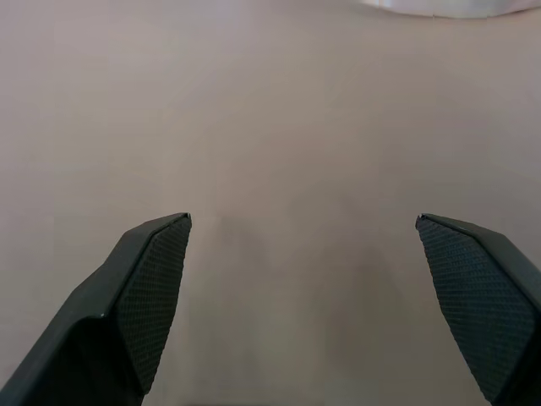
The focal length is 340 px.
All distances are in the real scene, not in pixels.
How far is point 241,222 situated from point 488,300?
0.075 metres

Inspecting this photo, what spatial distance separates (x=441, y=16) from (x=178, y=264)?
229mm

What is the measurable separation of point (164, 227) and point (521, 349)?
0.078m

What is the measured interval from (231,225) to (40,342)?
0.223 ft

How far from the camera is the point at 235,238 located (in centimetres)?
11.4

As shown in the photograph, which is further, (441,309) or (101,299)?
(441,309)

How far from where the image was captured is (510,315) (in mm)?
62

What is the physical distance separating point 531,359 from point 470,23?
22.4cm

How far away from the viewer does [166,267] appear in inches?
3.18

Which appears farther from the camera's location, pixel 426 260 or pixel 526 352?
pixel 426 260

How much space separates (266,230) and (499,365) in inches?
2.84

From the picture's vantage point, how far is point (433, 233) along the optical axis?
0.094 metres

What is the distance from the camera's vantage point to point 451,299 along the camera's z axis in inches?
3.24

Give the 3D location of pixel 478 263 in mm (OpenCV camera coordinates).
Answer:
(46, 13, 72)

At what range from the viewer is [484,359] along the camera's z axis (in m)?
0.069

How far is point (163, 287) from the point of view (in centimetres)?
7.8

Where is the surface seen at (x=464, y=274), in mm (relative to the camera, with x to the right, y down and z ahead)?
(46, 16, 78)

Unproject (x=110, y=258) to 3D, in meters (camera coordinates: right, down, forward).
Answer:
(-0.033, 0.011, 0.068)

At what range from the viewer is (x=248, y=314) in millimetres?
95

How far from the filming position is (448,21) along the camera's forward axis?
8.21 inches
